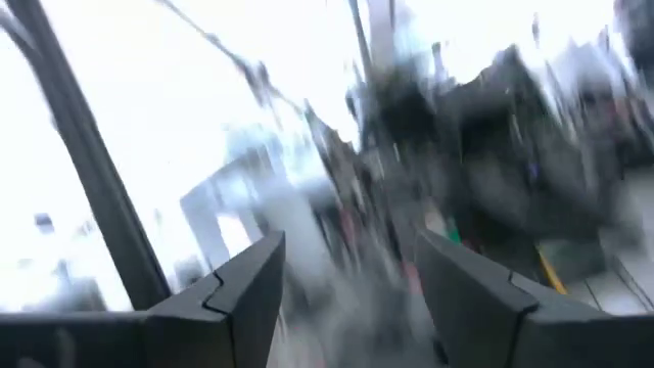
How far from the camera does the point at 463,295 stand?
80 millimetres

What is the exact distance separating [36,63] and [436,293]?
0.687 meters

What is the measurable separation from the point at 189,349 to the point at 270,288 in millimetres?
41

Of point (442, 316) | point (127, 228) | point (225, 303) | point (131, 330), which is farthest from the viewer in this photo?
point (127, 228)

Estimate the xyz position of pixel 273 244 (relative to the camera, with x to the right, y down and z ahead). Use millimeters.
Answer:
(-15, 16, 91)

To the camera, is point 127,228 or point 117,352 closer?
point 117,352

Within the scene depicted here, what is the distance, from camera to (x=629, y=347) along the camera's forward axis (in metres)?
0.042

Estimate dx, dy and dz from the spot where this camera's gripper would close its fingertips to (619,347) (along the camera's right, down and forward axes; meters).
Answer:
(0.029, 0.003, -0.066)

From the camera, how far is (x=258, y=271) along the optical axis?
2.88 inches

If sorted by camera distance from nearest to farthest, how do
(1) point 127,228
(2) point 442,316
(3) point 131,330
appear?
(3) point 131,330 < (2) point 442,316 < (1) point 127,228

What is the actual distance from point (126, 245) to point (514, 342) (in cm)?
50.9

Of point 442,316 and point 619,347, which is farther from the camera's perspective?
point 442,316

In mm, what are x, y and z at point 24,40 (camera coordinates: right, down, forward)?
(-482, -234, 523)

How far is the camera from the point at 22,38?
52.3 centimetres

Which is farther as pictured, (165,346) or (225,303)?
(225,303)

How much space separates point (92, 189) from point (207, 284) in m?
0.510

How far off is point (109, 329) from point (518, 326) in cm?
6.6

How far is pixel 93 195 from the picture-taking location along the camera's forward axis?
46.8 cm

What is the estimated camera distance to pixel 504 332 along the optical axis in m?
0.066

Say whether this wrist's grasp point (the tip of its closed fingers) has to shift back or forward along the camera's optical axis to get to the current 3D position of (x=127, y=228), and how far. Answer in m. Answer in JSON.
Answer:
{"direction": "forward", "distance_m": 0.357}

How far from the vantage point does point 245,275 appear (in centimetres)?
7.1

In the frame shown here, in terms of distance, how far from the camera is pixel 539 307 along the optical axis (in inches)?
2.39

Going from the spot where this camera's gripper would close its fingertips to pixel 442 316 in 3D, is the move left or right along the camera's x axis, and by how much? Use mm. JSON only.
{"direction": "right", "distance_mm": 21}

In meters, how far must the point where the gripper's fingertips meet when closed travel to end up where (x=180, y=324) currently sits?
0.074

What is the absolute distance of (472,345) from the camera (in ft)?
0.251

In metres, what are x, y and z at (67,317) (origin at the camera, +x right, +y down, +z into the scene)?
(-0.027, 0.014, 0.034)
